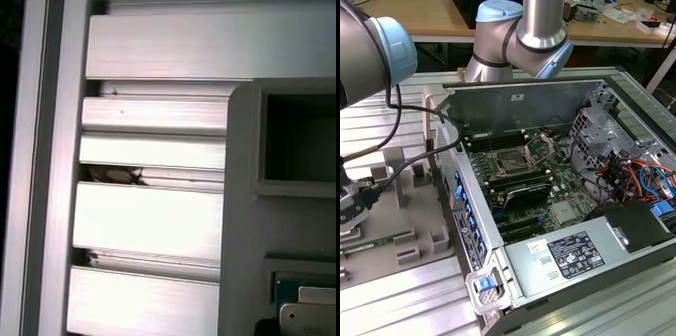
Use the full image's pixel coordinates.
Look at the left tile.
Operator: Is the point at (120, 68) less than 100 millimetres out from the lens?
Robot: no
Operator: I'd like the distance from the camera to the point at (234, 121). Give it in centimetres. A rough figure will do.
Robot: 15 centimetres
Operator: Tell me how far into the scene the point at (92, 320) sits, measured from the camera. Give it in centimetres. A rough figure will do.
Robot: 18 centimetres
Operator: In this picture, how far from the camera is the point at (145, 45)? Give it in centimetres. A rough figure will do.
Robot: 19 centimetres
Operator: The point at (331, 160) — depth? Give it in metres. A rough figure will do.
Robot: 0.14 metres
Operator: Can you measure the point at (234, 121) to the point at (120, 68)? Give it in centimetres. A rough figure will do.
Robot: 6 centimetres
